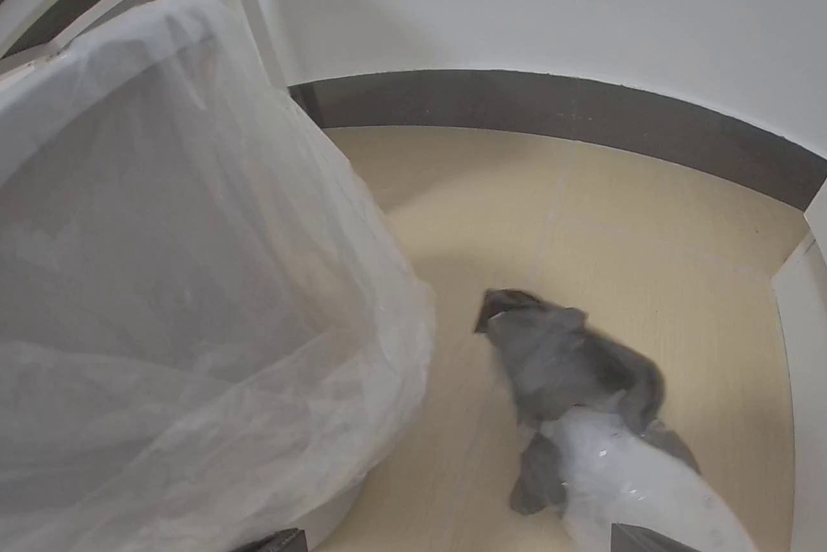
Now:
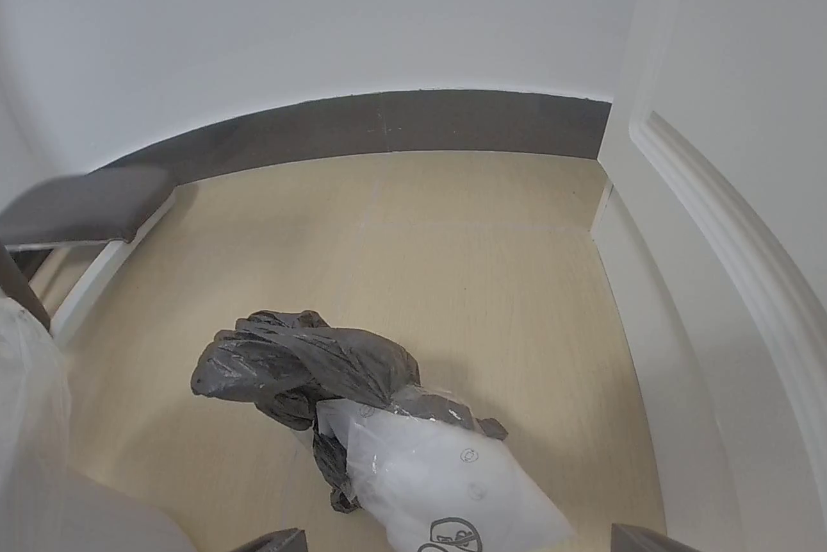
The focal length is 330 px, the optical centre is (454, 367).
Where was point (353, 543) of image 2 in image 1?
[520, 542]
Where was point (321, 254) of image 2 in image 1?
[511, 235]
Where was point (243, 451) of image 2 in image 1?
[416, 423]
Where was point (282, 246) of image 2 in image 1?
[466, 216]
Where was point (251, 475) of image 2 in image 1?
[422, 450]
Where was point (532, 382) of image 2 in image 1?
[709, 424]
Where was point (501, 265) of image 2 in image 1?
[691, 295]
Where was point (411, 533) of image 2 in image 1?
out of view
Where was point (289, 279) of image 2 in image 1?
[476, 253]
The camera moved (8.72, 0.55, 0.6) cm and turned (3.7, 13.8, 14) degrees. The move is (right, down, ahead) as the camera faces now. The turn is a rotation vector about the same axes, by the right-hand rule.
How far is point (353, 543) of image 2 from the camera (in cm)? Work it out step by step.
In image 1: (520, 542)
Lens distortion: too large to triangulate
Depth by eye ≈ 18.9 cm
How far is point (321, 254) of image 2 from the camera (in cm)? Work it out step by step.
In image 1: (511, 235)
Lens distortion: too large to triangulate
Depth by eye ≈ 32.2 cm
